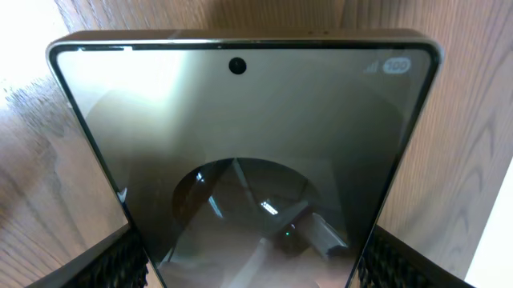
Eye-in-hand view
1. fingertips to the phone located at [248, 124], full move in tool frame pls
left by 0.1 centimetres; up by 4.8 centimetres; back by 1.0 centimetres
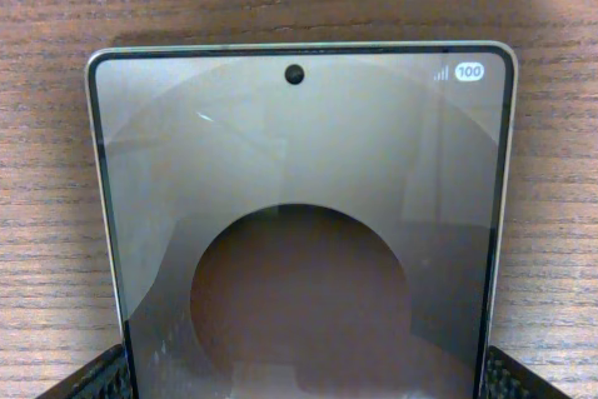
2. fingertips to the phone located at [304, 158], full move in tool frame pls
left by 0.1 centimetres; up by 5.0 centimetres; forward by 0.4 centimetres
